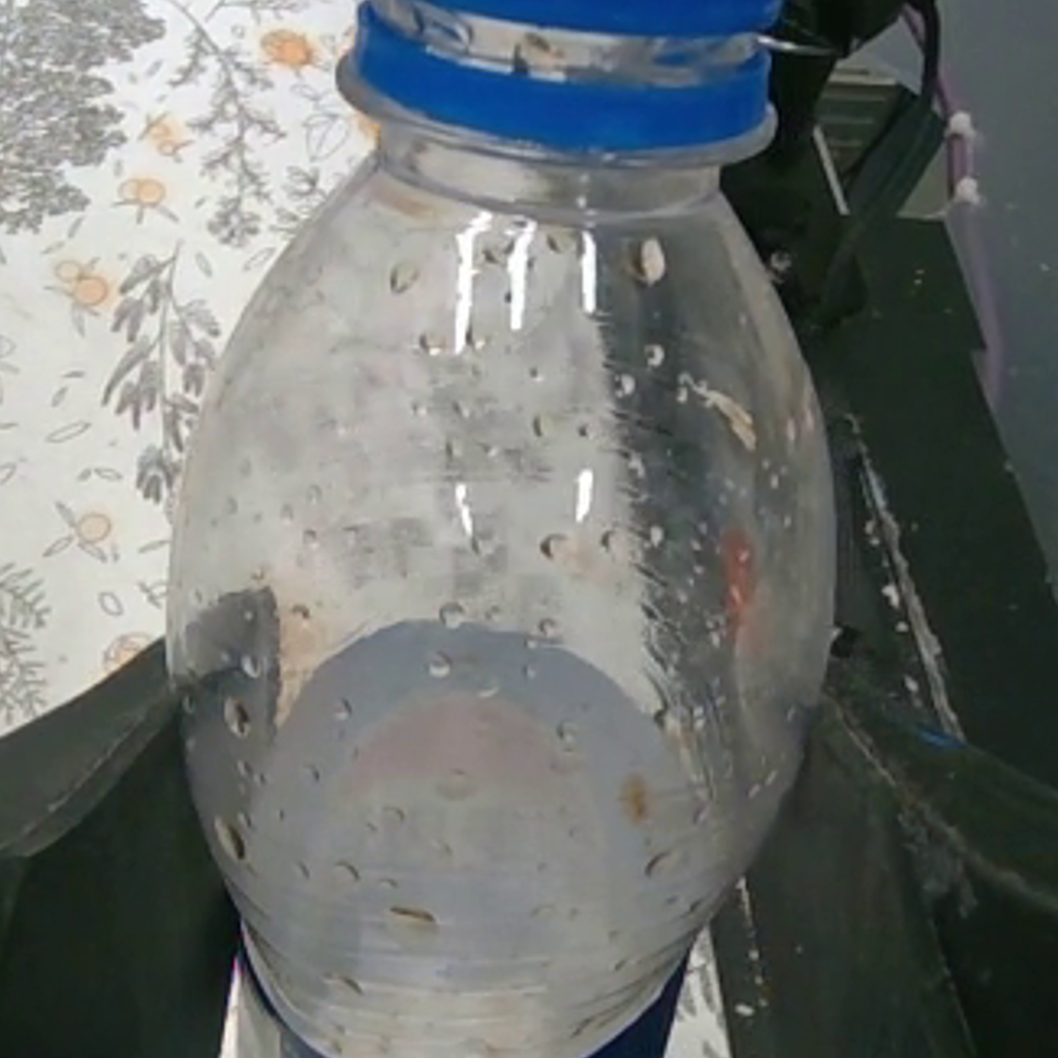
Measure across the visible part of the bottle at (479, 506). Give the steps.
True span ≈ 5.5 cm
Edges: (180, 506), (831, 506)
Span in pixels = 831 - 180 = 651 px
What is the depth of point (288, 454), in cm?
9.6
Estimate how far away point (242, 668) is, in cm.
10.0
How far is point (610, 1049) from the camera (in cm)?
11.7
